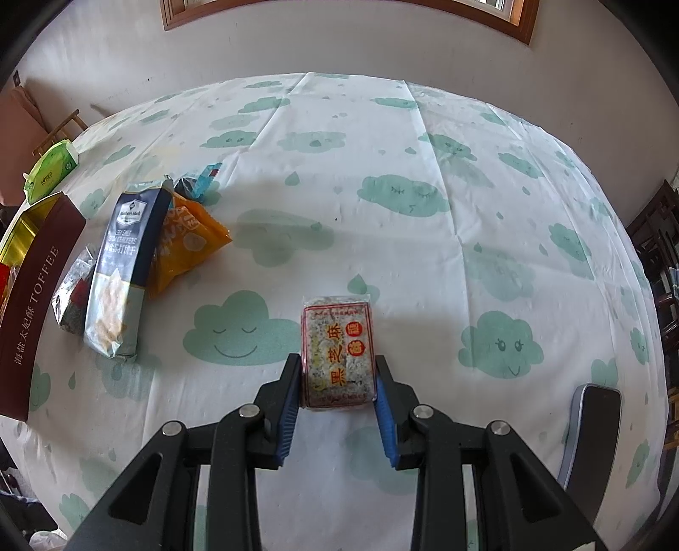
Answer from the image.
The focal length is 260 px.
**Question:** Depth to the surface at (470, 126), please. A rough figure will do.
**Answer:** Approximately 0.27 m

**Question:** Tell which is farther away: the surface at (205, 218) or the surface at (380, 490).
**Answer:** The surface at (205, 218)

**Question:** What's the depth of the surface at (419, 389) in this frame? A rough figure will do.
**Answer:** Approximately 0.12 m

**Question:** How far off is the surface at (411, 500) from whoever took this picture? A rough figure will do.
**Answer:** Approximately 0.09 m

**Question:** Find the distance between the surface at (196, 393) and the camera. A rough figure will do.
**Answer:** Approximately 0.12 m

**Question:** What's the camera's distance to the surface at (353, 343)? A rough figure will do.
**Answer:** Approximately 0.11 m

